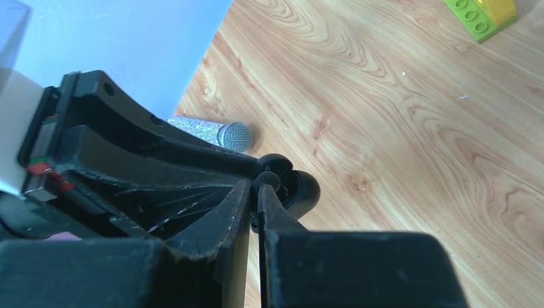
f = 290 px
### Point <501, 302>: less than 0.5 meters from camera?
yes

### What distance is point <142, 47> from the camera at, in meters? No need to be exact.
approx. 0.58 meters

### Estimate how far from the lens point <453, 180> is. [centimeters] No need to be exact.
approx. 28 centimeters

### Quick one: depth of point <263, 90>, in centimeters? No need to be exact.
approx. 46 centimeters

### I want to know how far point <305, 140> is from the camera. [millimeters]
approx. 398 millimeters

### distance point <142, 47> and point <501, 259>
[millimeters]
approx. 641 millimeters

